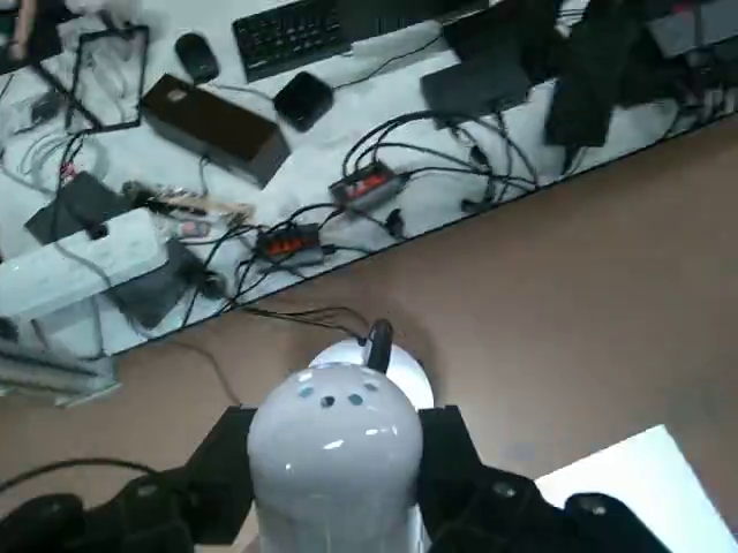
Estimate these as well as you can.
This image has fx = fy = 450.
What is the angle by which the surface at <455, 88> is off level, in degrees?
4 deg
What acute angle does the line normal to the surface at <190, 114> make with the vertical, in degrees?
2 deg
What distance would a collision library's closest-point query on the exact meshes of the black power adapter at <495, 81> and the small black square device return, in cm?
13.5 cm
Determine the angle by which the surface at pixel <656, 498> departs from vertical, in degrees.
89 deg
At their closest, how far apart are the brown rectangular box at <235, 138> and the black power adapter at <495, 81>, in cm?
21.9 cm
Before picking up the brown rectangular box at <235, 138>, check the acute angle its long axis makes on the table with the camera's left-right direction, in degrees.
31 deg
